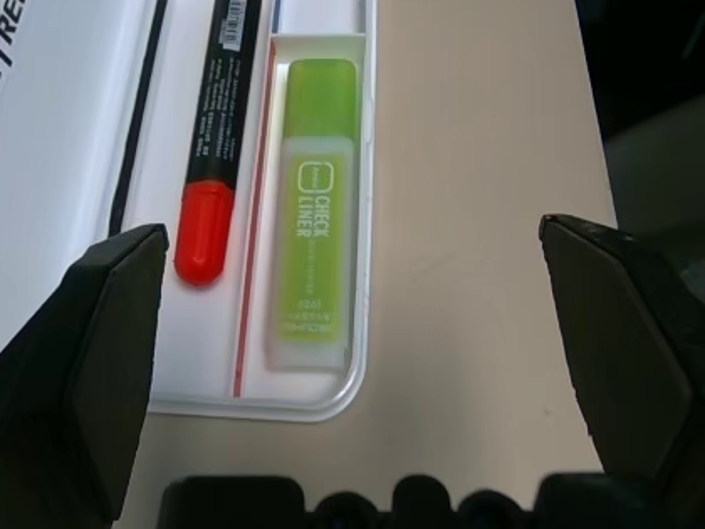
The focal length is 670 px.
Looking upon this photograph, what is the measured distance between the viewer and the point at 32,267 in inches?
7.55

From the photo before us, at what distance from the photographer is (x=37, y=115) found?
0.200 meters

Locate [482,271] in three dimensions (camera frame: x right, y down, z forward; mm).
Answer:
(42, 2, 220)

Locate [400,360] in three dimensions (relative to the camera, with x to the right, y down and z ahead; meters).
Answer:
(0.015, 0.029, 0.209)

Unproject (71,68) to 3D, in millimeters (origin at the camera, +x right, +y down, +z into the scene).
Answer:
(-95, -67, 214)

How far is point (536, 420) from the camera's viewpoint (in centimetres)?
20.3

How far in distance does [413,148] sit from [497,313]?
66 mm

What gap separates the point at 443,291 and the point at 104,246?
13.3 centimetres

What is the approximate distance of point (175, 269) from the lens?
0.214m

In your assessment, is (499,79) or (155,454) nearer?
(155,454)

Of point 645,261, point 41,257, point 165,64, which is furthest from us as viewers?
point 165,64

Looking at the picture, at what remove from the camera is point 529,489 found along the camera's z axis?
7.70 inches

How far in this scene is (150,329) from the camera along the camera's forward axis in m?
0.109

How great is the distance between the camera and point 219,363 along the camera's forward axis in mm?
204

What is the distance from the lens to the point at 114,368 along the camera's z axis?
0.302 feet

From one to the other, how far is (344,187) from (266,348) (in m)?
0.058

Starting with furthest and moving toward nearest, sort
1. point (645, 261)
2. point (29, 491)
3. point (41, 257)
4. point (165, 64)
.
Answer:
point (165, 64) > point (41, 257) > point (645, 261) > point (29, 491)

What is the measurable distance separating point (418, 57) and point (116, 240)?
17.6 cm

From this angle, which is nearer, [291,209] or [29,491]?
[29,491]

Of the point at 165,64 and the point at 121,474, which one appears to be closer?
the point at 121,474

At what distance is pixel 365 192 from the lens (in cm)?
22.5

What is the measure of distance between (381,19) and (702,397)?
0.214 metres
